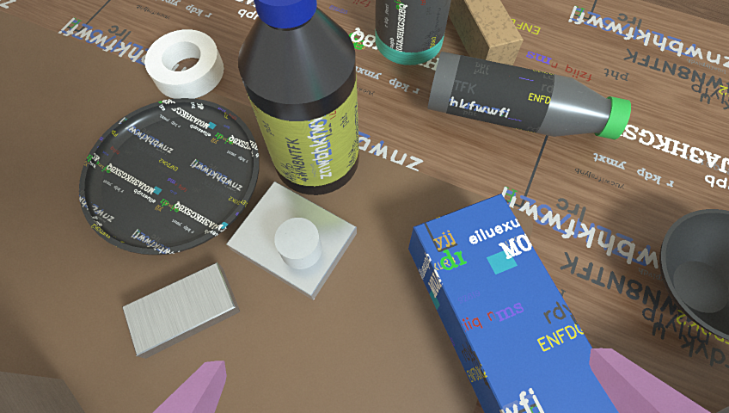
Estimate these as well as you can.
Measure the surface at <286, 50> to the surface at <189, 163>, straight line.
6 inches
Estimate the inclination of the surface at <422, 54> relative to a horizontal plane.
90°
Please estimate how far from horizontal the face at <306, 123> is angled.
89°
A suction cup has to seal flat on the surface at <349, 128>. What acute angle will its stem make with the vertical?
90°
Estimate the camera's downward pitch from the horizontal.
65°
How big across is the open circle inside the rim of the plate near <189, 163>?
5 inches
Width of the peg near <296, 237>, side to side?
1 inch
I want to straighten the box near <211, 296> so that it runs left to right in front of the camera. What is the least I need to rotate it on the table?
27°
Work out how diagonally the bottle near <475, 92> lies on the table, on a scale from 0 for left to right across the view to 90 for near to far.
16°
